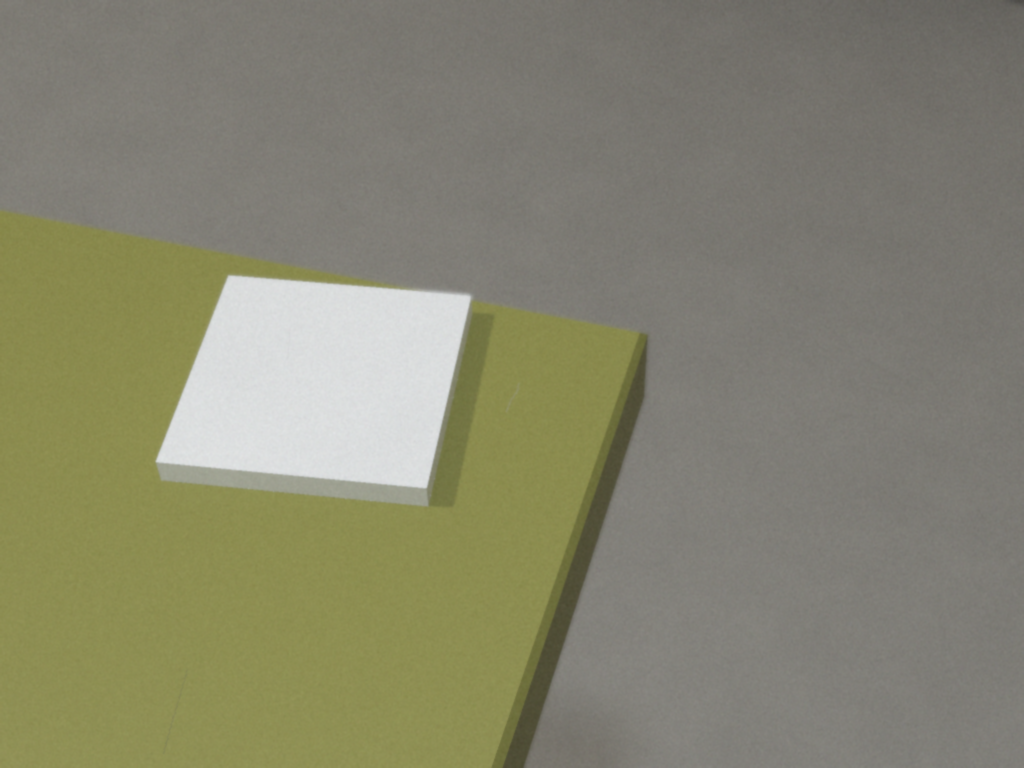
The camera depth at the spot at x=514, y=61 is 160.0 cm.
The camera is separated from the tile near x=320, y=391 by 40.7 cm.
Between the spot at x=211, y=446 and the spot at x=1012, y=333, the one more in the foreground is the spot at x=211, y=446.
The spot at x=441, y=41 has a depth from the camera of 162.8 cm.
